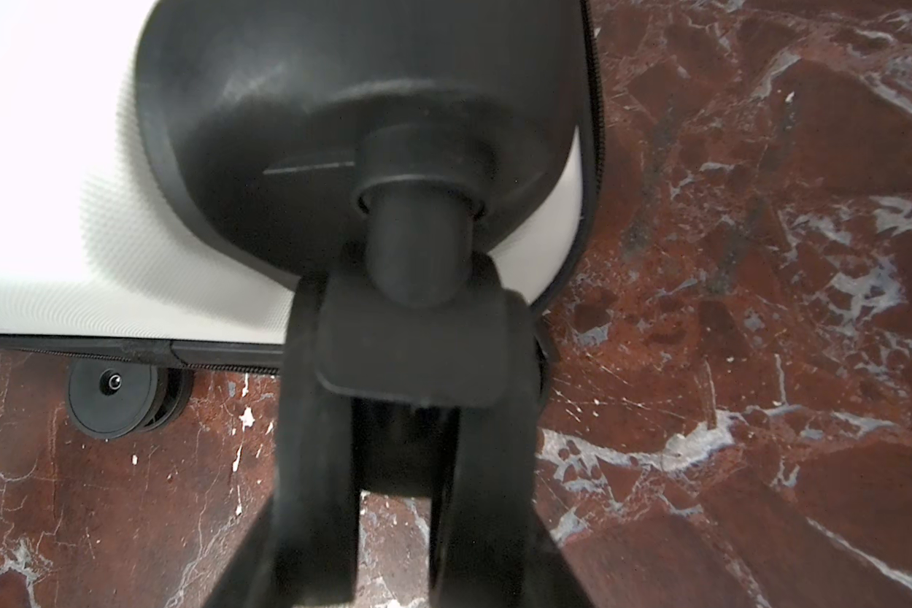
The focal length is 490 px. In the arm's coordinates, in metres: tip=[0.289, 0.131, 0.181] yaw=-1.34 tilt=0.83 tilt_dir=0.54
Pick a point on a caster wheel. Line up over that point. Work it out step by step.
Caster wheel: at (123, 399)
Going straight down, the gripper lands at: (383, 514)
Offset right in the picture ≈ -0.199 m
Offset up in the picture ≈ 0.022 m
Picture right, in the arm's axes = (cos(yaw), sin(yaw)) = (cos(-1.34), sin(-1.34)) = (0.229, -0.973)
Picture up, in the arm's axes = (-sin(yaw), cos(yaw)) = (0.973, 0.229)
Move = offset right × picture right + offset up × picture up = -0.199 × (0.229, -0.973) + 0.022 × (0.973, 0.229) = (-0.024, 0.199) m
Goal = tip + move = (0.289, 0.131) + (-0.024, 0.199) = (0.265, 0.330) m
Length of the move = √((-0.024)² + 0.199²) = 0.200 m
Lined up before moving (within 0.02 m)? 0.200 ≥ 0.02, so no
